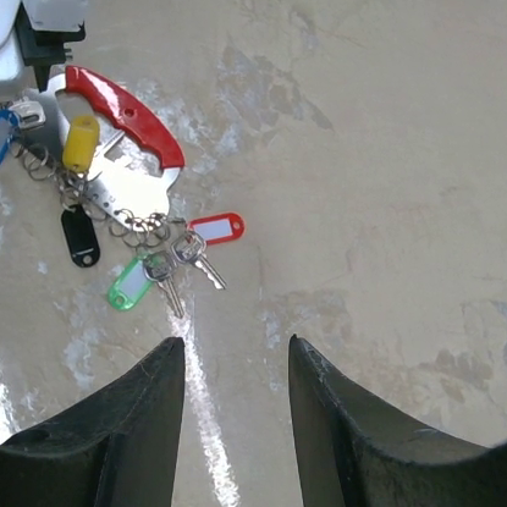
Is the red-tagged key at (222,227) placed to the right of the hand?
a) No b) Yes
a
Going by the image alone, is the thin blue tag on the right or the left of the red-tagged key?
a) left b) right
a
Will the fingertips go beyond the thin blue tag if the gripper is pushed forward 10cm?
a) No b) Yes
a
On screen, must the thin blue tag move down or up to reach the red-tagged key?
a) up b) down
b
